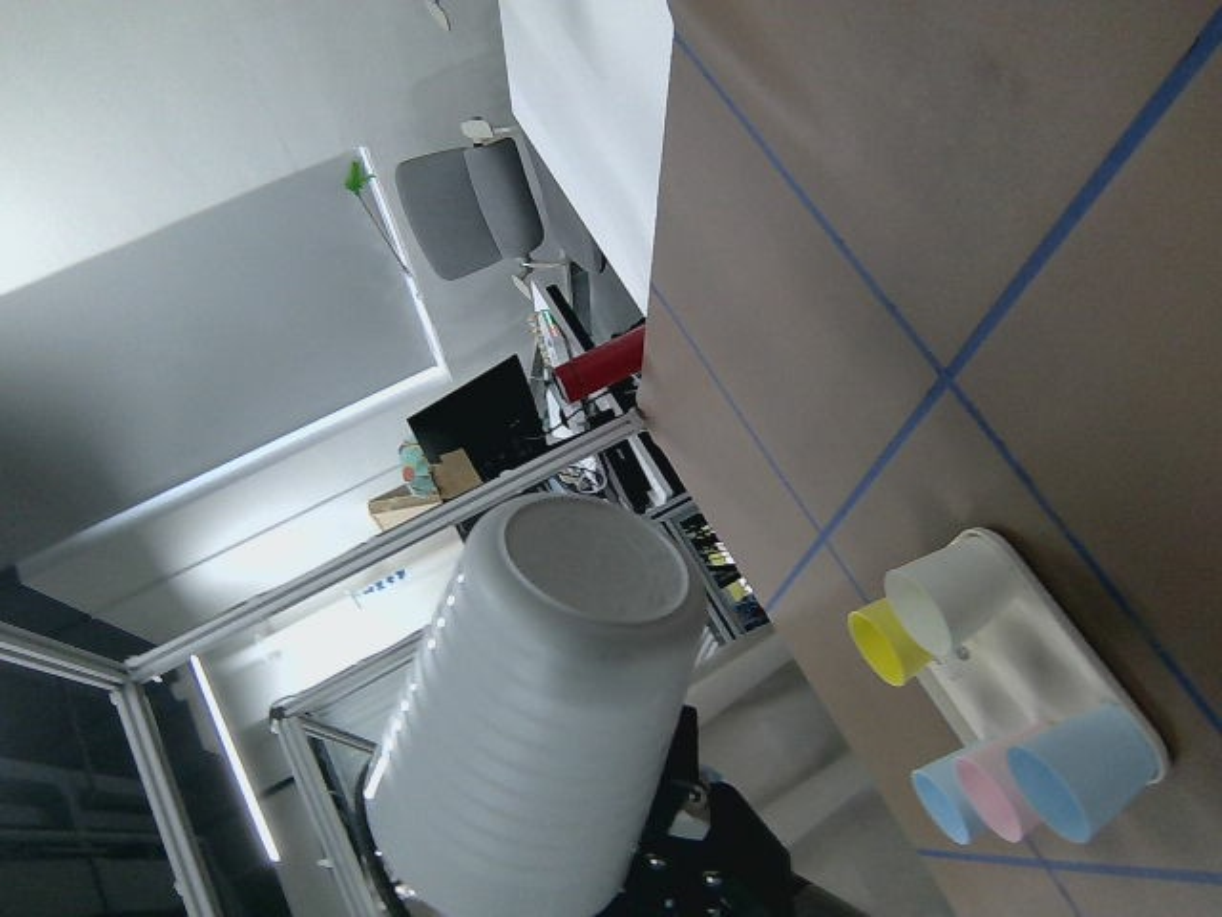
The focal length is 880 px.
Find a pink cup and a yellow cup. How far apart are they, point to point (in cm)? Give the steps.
Pink cup: at (982, 768), depth ~ 71.7 cm
Yellow cup: at (892, 654), depth ~ 78.5 cm
Gap in the image plane ~ 9.3 cm
Depth gap = 78.5 - 71.7 = 6.8 cm
Distance = sqrt(gap in the image plane**2 + depth gap**2) = sqrt(9.3**2 + 6.8**2) = 11.5 cm
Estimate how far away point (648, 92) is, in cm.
114.9
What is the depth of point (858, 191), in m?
0.65
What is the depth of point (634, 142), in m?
1.26
